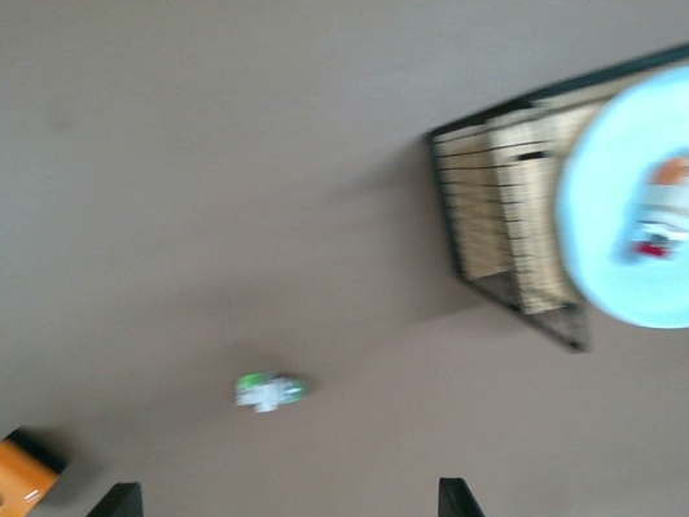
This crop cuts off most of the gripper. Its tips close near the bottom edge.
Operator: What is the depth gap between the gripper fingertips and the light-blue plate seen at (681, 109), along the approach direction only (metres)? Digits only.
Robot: 0.190
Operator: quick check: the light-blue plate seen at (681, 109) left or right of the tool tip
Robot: right
